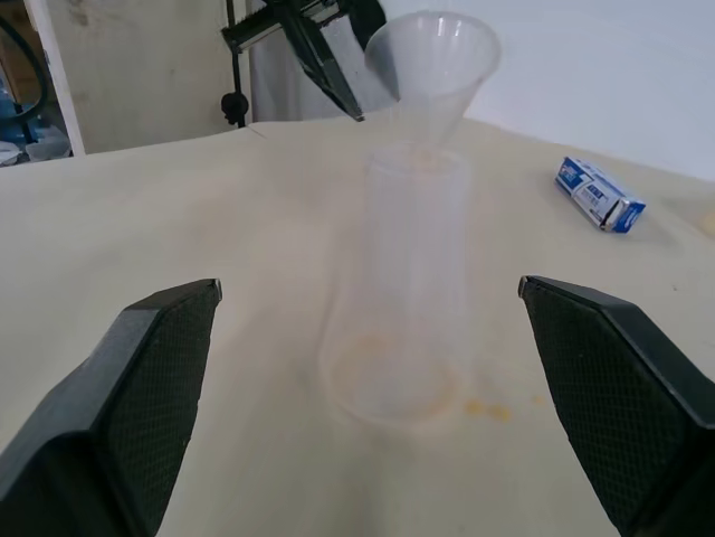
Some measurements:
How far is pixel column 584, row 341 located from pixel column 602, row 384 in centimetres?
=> 0.8 cm
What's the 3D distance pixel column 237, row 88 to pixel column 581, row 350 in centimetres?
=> 105.0 cm
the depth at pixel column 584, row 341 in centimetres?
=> 7.6 cm
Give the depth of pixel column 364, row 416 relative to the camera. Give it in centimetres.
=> 23.2 cm
